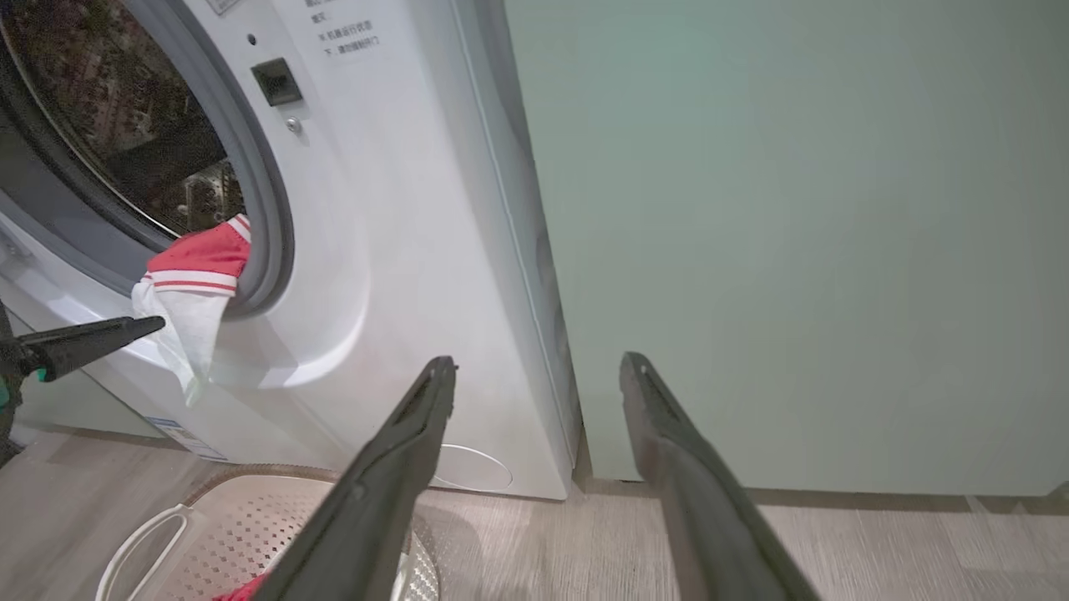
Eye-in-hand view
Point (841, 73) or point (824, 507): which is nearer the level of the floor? Point (824, 507) is lower.
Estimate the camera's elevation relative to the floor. It's 508 mm up.
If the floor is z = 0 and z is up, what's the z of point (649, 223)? It's 398 mm up.
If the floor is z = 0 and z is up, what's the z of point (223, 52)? Its height is 524 mm.
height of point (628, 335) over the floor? It's 310 mm up.
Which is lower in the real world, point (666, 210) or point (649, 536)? Point (649, 536) is lower.
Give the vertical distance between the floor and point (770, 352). Its height is 291 mm.
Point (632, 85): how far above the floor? It's 470 mm up.
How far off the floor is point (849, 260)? It's 364 mm up.
